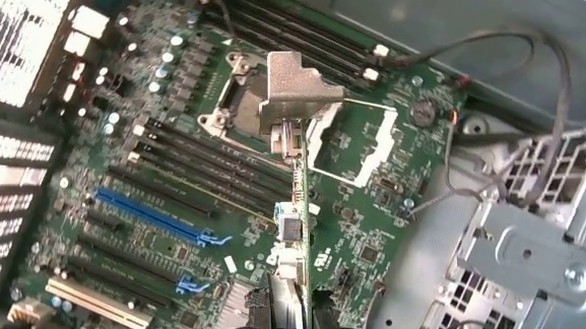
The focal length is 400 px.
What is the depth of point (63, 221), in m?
0.324
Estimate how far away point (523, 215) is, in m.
0.252
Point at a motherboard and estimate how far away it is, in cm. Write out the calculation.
Pixel: (163, 226)
Endpoints: (73, 119), (392, 260)
Size in the image = √((392 − 73)² + (260 − 119)²) = 349 px
Physical size ≈ 28.6 cm
Depth = focal length × physical size ÷ size in the image = 400 × 28.6 ÷ 349 = 32.8 cm
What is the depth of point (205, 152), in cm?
32.4
